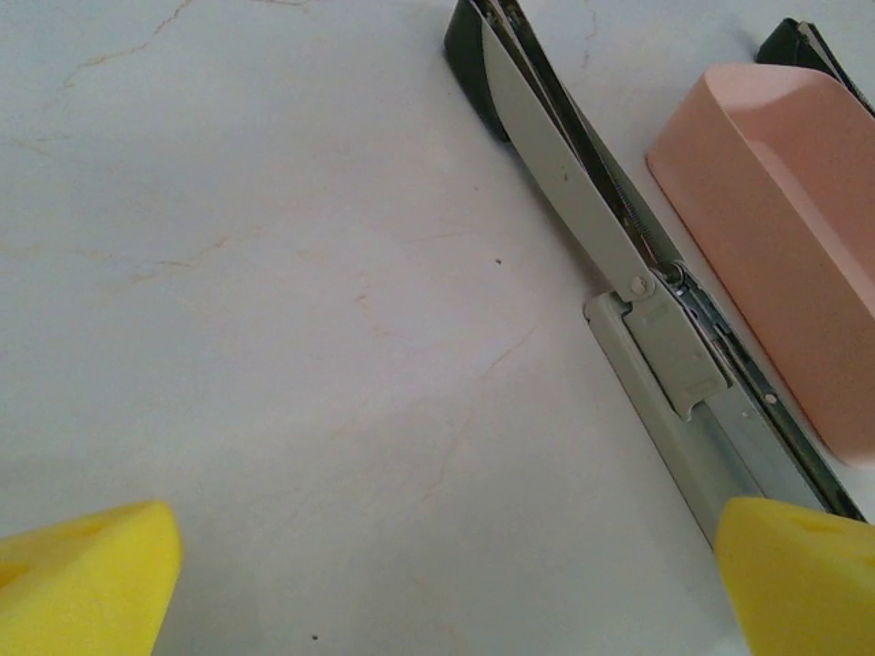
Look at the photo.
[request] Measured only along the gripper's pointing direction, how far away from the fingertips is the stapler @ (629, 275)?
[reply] 3.9 in
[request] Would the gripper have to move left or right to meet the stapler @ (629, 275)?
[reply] Right
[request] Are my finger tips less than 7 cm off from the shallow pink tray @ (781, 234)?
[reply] Nope
